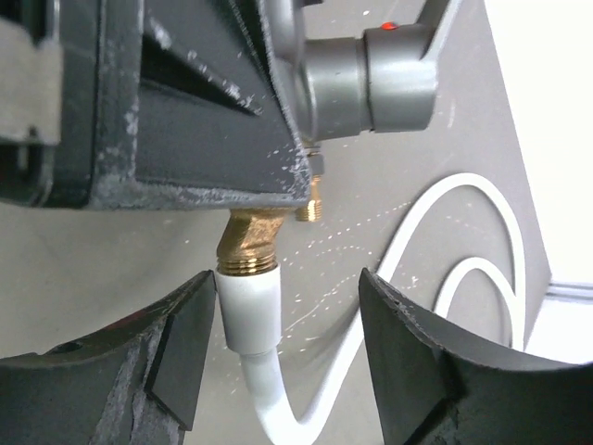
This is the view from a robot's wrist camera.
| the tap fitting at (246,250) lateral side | left |
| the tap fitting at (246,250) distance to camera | 112 millimetres |
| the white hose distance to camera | 124 millimetres |
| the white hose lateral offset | left: 8 millimetres |
